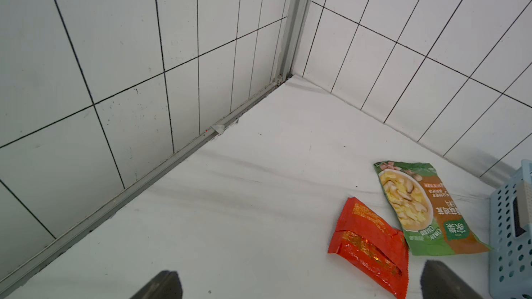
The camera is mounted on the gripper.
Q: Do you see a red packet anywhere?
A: yep
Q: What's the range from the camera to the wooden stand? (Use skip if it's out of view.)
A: skip
